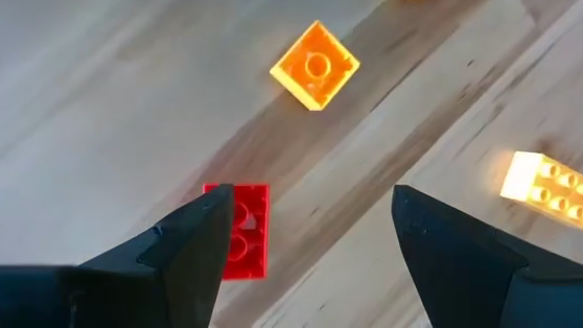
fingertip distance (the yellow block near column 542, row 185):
18.2 centimeters.
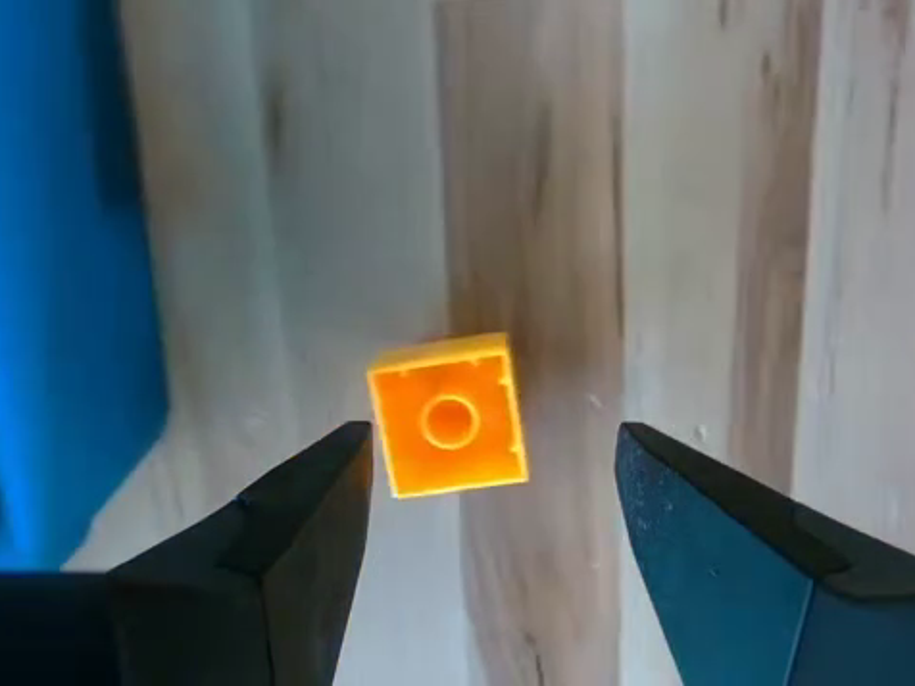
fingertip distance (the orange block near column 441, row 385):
3.8 centimeters.
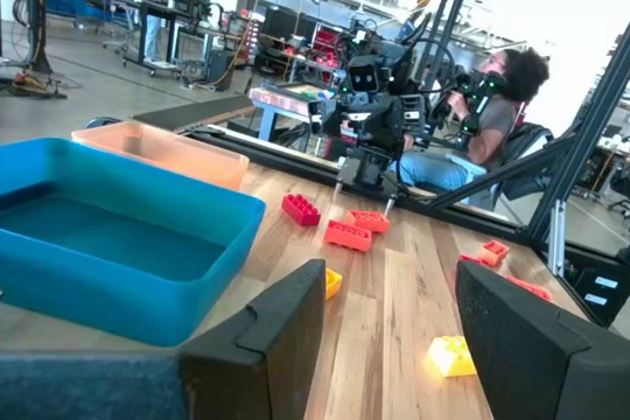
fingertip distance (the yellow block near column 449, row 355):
28.0 centimeters.
